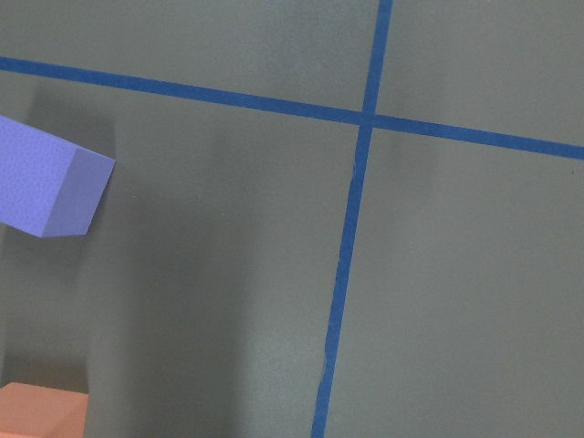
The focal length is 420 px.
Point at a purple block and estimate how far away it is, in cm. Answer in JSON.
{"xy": [46, 192], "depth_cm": 26.1}
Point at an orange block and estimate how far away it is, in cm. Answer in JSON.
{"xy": [41, 412], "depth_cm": 28.8}
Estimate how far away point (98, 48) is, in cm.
32.0
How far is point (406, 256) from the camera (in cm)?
32.7
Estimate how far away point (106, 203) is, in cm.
32.1
